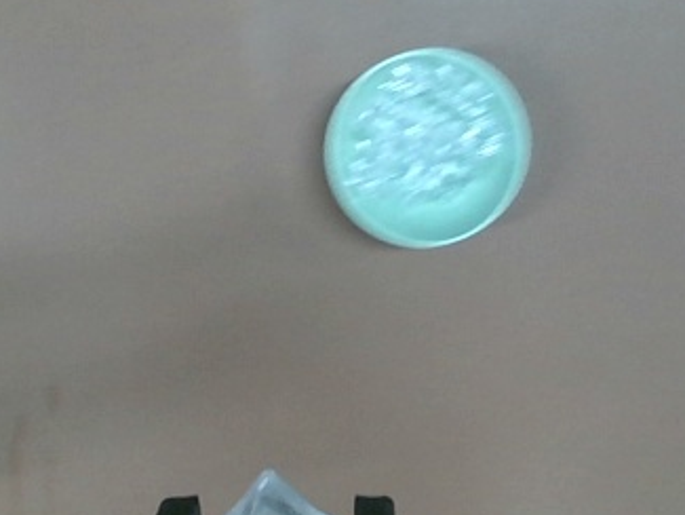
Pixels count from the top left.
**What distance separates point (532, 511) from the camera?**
Approximately 26.5 inches

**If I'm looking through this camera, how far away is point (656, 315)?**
Approximately 25.0 inches

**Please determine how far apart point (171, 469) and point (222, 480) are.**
Approximately 1.7 inches

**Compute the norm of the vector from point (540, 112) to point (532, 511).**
Approximately 12.7 inches

